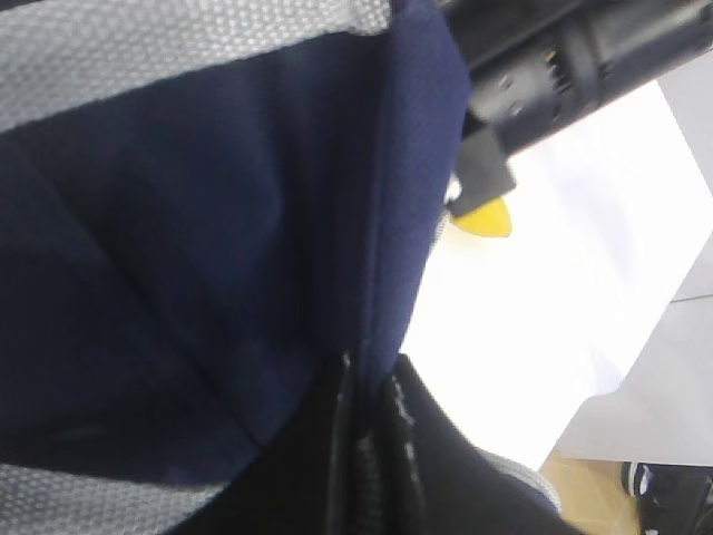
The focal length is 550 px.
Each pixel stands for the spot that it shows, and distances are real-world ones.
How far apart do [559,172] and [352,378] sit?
500 mm

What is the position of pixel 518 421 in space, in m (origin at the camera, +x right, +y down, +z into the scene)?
(0.121, 0.129, 0.411)

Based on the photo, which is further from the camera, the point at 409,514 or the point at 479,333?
the point at 479,333

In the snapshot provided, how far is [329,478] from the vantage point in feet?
0.238

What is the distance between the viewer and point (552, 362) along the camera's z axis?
460 millimetres

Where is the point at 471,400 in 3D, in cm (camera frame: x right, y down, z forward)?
(8.1, 10.6, 38.4)

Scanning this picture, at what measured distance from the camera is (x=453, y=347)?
1.268 feet

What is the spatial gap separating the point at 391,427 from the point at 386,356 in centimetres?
2.6

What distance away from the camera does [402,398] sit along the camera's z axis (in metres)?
0.094

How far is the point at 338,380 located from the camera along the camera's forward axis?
10.0 centimetres

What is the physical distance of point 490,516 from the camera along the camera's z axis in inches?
2.49

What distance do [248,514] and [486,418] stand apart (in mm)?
353

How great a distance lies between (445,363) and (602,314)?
239 mm

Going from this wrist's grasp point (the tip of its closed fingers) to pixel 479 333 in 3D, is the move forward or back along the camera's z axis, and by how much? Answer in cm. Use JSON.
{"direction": "forward", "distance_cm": 28.8}

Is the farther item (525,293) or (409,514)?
(525,293)

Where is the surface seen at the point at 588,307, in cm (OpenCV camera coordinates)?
(22.0, 5.5, 52.3)

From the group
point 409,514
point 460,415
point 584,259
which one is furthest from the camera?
point 584,259

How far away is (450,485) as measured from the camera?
2.78 inches

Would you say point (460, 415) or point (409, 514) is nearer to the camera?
point (409, 514)

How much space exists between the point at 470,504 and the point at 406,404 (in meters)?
0.027

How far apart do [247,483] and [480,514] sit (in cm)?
2.9

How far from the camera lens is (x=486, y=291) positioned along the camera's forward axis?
0.426 m

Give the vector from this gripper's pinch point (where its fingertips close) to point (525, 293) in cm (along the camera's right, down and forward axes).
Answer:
(13.9, 0.5, 33.9)

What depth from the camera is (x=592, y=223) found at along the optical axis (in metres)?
0.569

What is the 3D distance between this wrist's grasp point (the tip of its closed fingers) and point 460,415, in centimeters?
27.4

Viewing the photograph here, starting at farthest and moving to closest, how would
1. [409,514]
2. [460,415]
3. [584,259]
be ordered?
[584,259] > [460,415] > [409,514]
